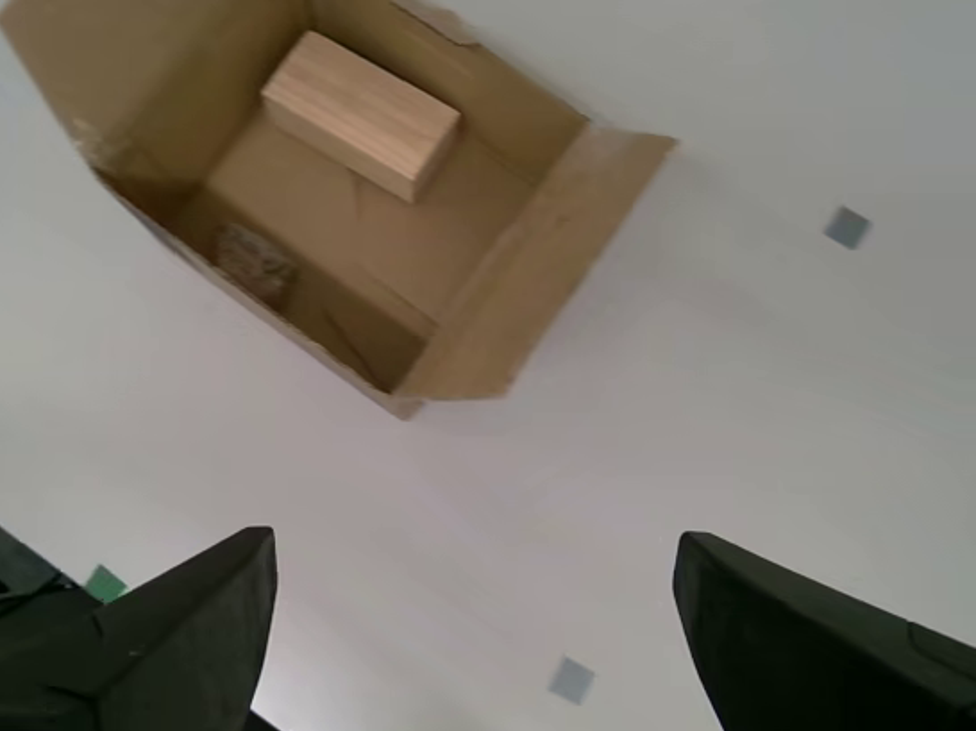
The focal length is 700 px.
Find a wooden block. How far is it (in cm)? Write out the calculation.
Pixel: (338, 102)
Endpoints: (280, 68), (439, 160)
Apparent size = √((439 - 280)² + (160 - 68)²) = 184 px
Real size ≈ 12.9 cm
Distance = focal length × real size / apparent size = 700 × 12.9 / 184 = 49.1 cm
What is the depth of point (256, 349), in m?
0.503
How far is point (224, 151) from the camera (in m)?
0.514
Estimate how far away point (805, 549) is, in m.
0.472
